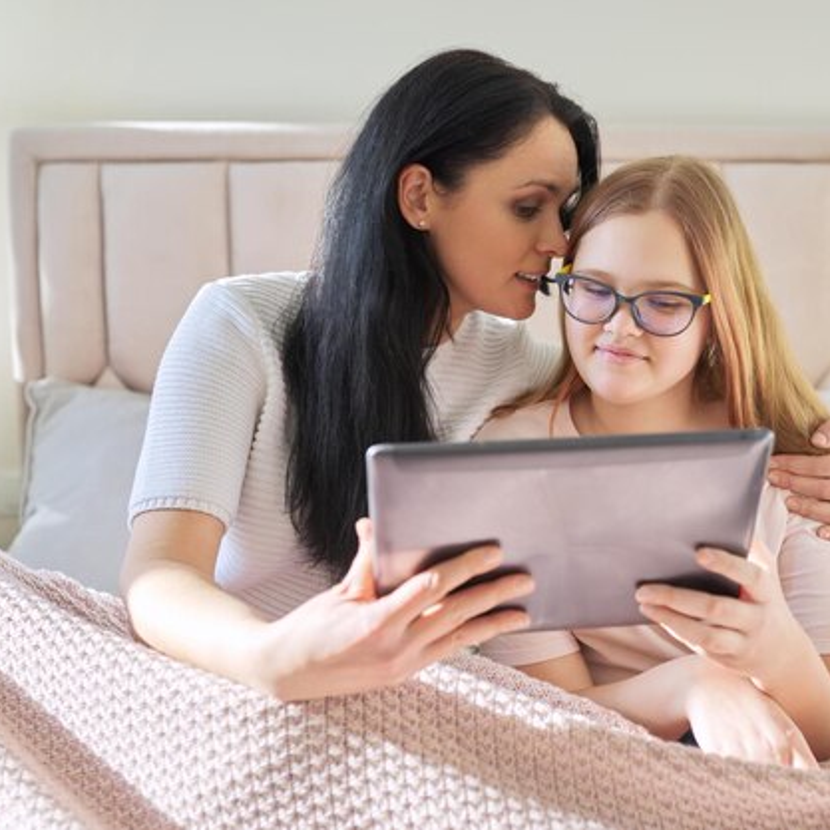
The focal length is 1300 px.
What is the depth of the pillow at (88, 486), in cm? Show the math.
Edges: (89, 385), (59, 572)
Physical span ~ 33.1 cm
Apparent span = sqrt((89 - 59)**2 + (572 - 385)**2) = 189 px
Depth = focal length * physical span / apparent span = 1300 * 33.1 / 189 = 227.7 cm
